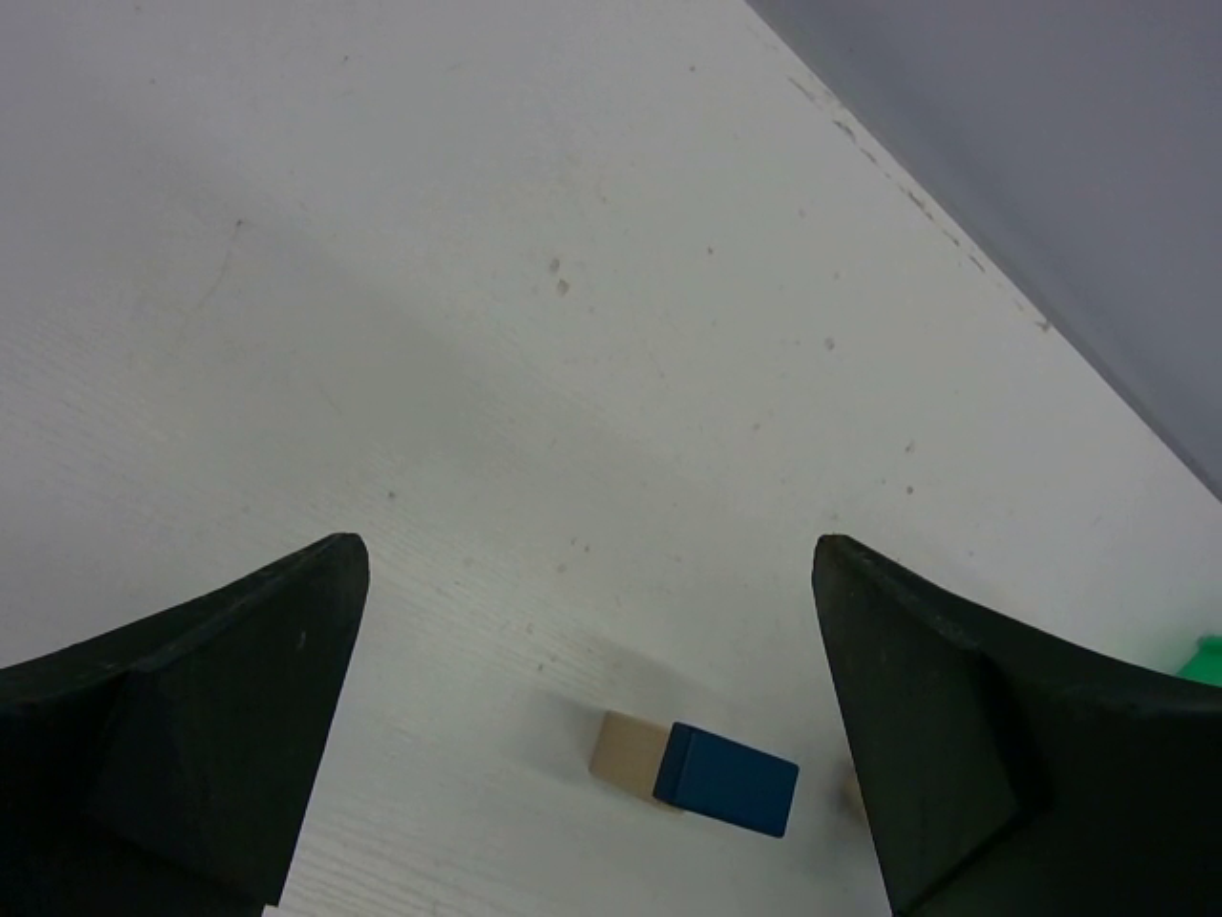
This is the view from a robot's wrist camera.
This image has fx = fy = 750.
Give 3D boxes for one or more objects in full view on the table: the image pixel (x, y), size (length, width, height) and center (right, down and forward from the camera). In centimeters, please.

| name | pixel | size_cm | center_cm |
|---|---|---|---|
| beige wooden block | [629, 751] | [3.1, 1.2, 5.2] | [0.6, 13.2, 33.1] |

